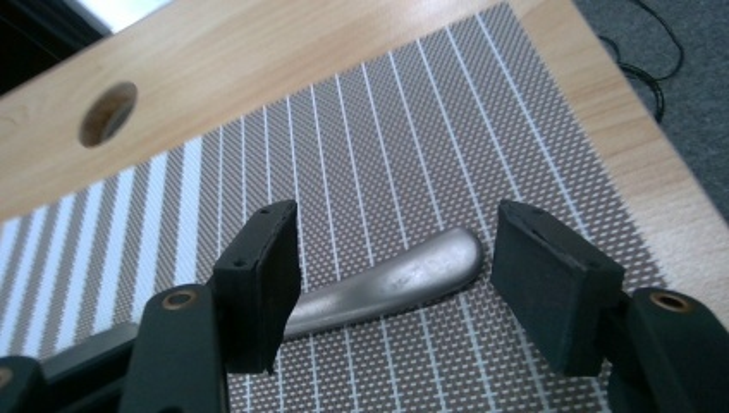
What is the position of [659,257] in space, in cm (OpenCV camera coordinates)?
(7.4, 1.3, 9.3)

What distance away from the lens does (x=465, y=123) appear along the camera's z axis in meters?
0.129

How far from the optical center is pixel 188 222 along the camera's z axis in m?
0.161

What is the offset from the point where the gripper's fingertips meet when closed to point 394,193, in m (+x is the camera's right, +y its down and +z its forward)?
(0.002, -0.011, 0.017)

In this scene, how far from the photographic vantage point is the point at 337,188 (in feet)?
0.455

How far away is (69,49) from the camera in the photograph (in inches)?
60.99

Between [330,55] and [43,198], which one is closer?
[330,55]

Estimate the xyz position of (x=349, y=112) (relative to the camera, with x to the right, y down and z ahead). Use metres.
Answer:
(-0.006, -0.038, 0.151)

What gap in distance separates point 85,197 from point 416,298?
7.56 inches

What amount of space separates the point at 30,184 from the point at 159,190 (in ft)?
0.391

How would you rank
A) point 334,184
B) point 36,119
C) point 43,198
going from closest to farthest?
point 334,184
point 43,198
point 36,119

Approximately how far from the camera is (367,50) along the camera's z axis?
0.530ft

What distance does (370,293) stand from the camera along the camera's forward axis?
112 millimetres

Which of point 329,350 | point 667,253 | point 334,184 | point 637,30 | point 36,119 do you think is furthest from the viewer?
point 637,30

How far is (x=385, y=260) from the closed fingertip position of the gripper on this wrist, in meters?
0.011

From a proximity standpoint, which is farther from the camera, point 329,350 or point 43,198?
point 43,198

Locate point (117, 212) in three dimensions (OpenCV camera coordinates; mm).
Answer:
(-122, 3, 184)

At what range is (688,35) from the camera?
707 millimetres

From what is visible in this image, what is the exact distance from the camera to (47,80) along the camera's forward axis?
282 millimetres

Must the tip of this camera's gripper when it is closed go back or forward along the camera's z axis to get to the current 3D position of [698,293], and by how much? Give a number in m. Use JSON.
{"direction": "back", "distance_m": 0.024}

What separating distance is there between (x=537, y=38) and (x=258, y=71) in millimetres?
126

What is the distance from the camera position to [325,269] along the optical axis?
12.7 cm

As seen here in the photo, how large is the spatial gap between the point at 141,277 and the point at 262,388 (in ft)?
0.260

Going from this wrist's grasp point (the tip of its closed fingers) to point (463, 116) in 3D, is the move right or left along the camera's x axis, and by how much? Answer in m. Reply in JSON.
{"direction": "right", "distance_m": 0.026}

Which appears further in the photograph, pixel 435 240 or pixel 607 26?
pixel 607 26

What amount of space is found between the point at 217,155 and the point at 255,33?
0.076 meters

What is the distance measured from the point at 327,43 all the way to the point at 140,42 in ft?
0.516
